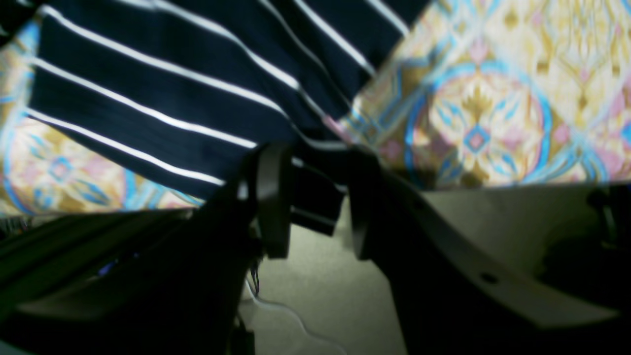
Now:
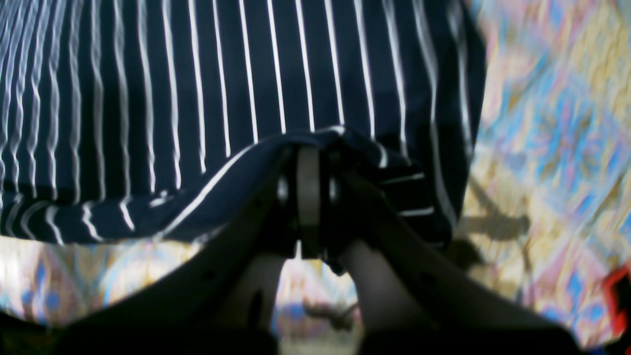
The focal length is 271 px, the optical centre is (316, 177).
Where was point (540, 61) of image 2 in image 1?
out of view
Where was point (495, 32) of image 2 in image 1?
out of view
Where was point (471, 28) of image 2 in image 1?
out of view
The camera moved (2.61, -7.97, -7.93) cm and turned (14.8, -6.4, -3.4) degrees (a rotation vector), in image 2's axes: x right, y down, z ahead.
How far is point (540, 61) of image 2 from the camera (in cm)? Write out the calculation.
In image 1: out of view, so can't triangulate
Depth by eye: about 22.6 cm
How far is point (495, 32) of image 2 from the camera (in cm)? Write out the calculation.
In image 1: out of view, so can't triangulate
Depth by eye: about 23.1 cm
